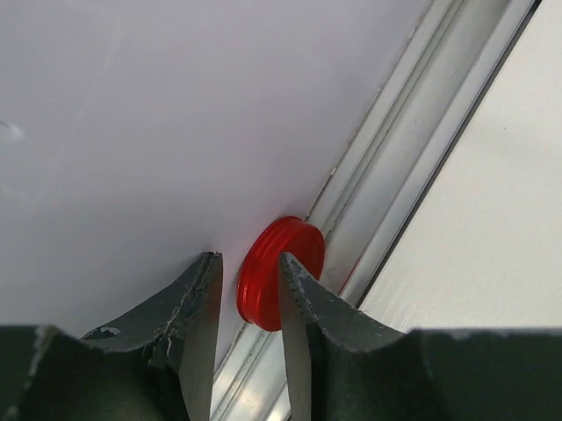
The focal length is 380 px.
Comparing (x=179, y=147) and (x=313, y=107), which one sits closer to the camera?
(x=179, y=147)

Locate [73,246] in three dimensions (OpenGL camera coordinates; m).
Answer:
(-0.053, -0.009, -0.092)

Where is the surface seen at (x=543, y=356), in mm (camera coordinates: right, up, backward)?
(22, -12, -34)

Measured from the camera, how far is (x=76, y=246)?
93 mm

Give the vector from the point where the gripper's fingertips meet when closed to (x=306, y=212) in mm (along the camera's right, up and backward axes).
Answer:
(26, 19, -49)

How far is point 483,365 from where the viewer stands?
0.03 metres

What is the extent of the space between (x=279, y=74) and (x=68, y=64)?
72 millimetres

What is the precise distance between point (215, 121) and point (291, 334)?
6.5 centimetres

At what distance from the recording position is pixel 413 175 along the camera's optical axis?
0.633ft

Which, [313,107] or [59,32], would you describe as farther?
[313,107]

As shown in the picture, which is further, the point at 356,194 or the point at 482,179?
the point at 356,194

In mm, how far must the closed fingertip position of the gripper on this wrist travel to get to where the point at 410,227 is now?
82

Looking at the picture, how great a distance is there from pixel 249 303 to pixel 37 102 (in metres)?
0.12

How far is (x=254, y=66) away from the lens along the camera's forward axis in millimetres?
117

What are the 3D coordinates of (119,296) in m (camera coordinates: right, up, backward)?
(-0.050, -0.027, -0.114)

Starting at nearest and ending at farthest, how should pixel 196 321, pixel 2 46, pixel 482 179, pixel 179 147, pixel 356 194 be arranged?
pixel 2 46
pixel 196 321
pixel 179 147
pixel 482 179
pixel 356 194

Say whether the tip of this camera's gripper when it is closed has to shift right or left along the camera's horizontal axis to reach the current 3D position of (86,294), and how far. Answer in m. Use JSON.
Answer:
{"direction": "left", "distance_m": 0.042}

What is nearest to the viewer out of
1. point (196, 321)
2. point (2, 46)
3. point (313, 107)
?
point (2, 46)

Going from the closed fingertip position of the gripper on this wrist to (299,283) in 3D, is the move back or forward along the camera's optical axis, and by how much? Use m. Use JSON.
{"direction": "back", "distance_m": 0.042}

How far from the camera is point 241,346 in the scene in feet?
0.63

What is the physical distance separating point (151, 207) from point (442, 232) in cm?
13.3

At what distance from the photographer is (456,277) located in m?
0.18

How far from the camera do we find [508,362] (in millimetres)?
33

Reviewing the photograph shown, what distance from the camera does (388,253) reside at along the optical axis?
7.38 inches

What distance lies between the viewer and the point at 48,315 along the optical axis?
0.10 meters

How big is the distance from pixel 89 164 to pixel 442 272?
15.4cm
